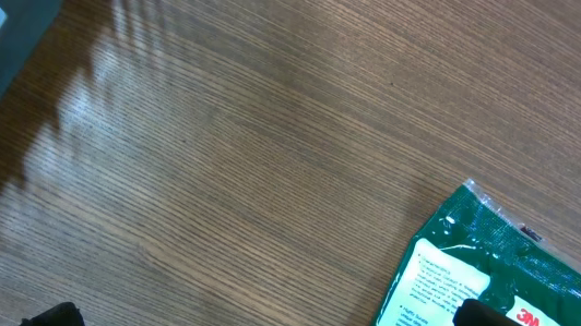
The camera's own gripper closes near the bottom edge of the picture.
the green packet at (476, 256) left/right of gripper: Right.
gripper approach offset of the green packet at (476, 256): 4.6 inches.
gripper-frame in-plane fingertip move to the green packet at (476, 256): Right 5.3 inches / down 2.5 inches.
